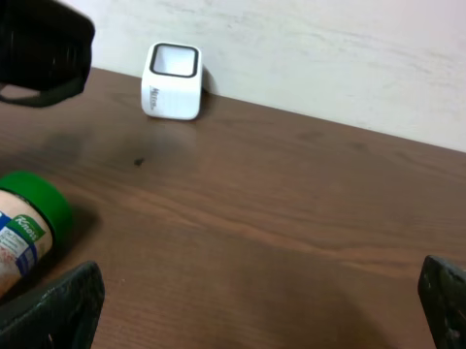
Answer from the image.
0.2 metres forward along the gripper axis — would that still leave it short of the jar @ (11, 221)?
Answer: No.
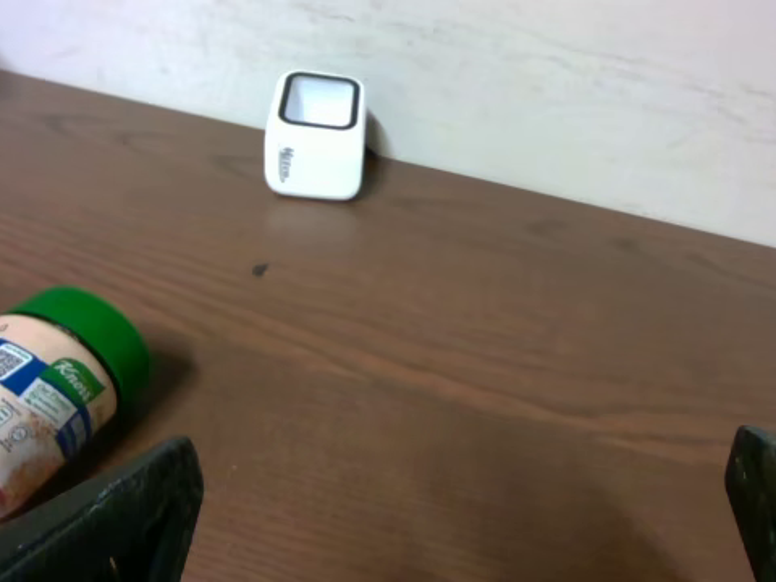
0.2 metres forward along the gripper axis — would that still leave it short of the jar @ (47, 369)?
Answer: No.
